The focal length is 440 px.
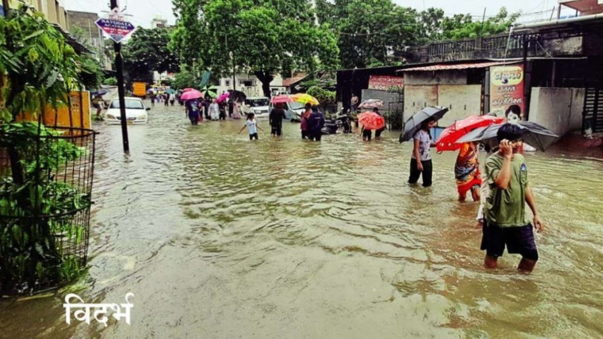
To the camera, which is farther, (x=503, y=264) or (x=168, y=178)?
(x=168, y=178)

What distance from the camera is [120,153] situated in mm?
13790

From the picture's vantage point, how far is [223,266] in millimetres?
4994

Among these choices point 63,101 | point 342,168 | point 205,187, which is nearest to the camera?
point 63,101

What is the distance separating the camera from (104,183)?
9.39m

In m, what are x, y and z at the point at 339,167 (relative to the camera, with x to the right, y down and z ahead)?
(0.99, -0.05, 11.60)

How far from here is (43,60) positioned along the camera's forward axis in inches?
151

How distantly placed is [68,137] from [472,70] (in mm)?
16167

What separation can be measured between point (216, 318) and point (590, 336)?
307cm

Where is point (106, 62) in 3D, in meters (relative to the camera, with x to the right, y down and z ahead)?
(-25.42, -13.89, 57.96)

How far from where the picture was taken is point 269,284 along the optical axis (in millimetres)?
4562

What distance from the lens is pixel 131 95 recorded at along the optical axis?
195 feet

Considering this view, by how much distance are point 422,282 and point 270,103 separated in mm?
25061

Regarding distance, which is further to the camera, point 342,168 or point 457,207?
point 342,168

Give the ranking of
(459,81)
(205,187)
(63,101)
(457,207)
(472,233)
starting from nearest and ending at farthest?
(63,101) → (472,233) → (457,207) → (205,187) → (459,81)

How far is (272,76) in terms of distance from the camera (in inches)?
1385

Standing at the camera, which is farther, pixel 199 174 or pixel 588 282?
pixel 199 174

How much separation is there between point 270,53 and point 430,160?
24903mm

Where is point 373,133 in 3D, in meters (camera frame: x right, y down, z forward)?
(3.47, -1.74, 21.23)

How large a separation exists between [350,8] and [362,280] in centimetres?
3656

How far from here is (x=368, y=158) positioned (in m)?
13.2

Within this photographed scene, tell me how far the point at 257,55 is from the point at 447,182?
23.8 m

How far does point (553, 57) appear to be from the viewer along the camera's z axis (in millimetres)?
14945
